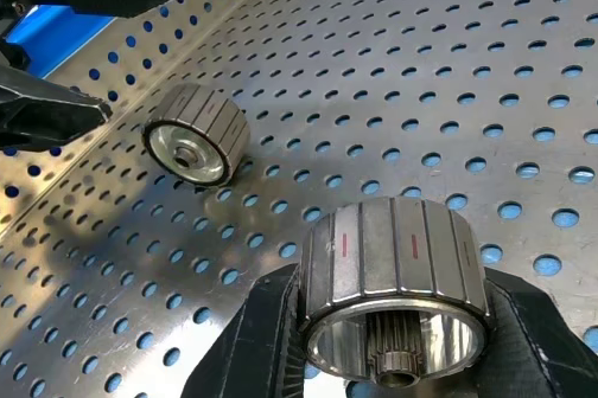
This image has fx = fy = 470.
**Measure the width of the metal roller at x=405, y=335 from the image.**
1.2 in

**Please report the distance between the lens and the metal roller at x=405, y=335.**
3.7 in

